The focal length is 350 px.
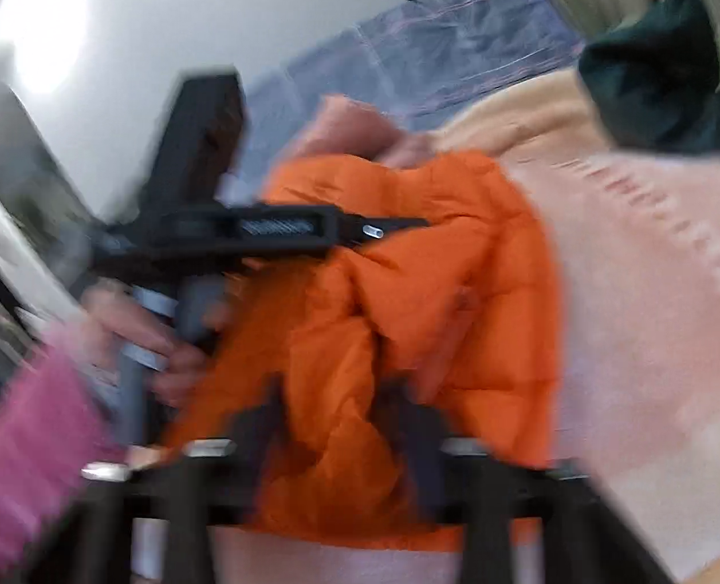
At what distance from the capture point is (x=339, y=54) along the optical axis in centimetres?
100.1

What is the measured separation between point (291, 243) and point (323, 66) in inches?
46.30

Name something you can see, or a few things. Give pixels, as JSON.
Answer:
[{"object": "jacket", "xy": [436, 286]}]

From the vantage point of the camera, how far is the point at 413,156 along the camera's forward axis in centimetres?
51.0

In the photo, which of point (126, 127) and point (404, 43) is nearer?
point (404, 43)

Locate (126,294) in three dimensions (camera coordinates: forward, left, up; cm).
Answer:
(16.0, 12.6, -0.2)

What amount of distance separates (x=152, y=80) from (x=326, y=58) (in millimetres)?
884

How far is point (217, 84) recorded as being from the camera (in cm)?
16.1

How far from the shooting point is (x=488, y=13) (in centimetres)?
79.5

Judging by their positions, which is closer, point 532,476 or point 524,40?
point 532,476

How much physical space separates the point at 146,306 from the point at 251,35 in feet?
4.637

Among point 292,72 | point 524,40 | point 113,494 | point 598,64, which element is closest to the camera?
point 113,494

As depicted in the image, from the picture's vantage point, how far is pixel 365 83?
0.995 meters

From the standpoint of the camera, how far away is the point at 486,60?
33.13 inches

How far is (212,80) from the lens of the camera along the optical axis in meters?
0.161

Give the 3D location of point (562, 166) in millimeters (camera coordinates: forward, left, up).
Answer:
(275, -192, 117)

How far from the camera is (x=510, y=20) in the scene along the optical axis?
2.539 feet
